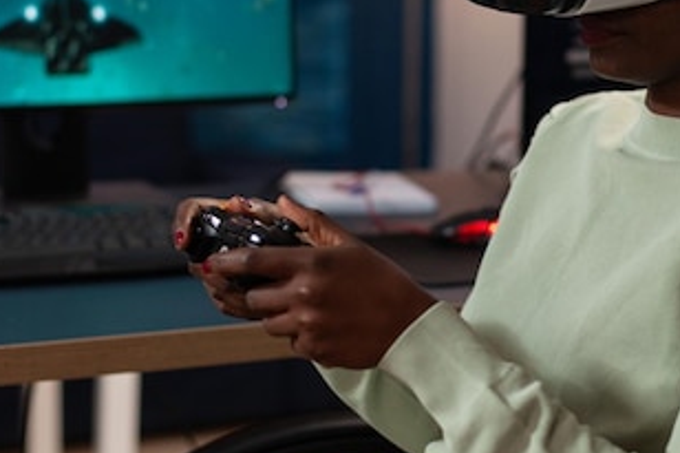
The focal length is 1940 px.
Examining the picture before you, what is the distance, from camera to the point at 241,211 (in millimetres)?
1379

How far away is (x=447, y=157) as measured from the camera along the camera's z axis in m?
4.71

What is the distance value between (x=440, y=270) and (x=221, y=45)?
1.79ft

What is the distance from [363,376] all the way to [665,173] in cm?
31

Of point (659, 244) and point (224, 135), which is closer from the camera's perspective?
point (659, 244)

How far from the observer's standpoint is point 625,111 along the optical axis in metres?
1.48

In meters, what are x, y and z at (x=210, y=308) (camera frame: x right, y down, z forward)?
(-0.13, 0.08, 1.91)

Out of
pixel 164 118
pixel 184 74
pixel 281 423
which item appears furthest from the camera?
pixel 164 118

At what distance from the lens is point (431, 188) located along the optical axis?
8.09ft

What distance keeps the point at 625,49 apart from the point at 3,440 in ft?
8.19

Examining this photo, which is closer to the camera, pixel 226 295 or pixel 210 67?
pixel 226 295

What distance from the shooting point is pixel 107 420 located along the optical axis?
10.2 feet

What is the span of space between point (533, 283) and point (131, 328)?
53 centimetres

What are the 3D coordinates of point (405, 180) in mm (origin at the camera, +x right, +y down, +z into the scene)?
(83, -59, 2480)

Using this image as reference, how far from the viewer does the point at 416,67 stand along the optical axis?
4609 mm

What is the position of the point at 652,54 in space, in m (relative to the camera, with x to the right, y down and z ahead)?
(0.21, -0.12, 1.30)

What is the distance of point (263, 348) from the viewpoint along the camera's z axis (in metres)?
1.86

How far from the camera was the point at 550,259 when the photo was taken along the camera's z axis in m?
1.41

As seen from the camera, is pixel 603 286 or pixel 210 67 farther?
pixel 210 67

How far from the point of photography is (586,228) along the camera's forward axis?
1.38 meters

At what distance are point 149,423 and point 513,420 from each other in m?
2.56

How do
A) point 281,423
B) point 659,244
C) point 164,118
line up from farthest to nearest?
point 164,118
point 281,423
point 659,244

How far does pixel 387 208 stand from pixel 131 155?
1401mm
